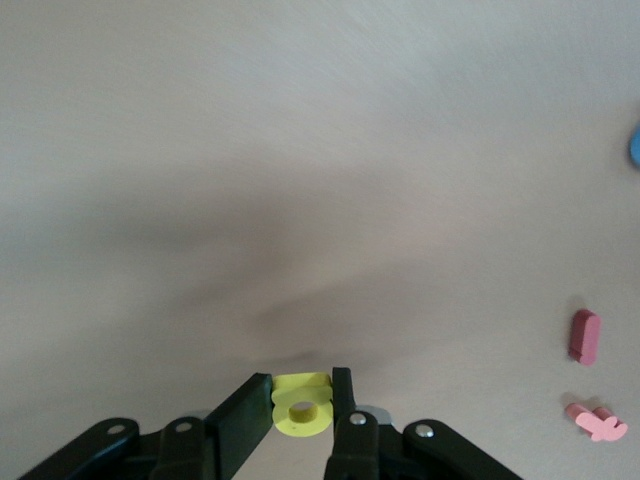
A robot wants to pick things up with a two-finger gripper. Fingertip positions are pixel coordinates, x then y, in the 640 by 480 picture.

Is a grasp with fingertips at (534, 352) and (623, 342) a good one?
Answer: Yes

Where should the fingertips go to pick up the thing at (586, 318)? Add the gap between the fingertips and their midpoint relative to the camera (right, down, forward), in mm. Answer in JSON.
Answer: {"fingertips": [[553, 338], [609, 331]], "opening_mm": 31, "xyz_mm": [133, 47, 198]}

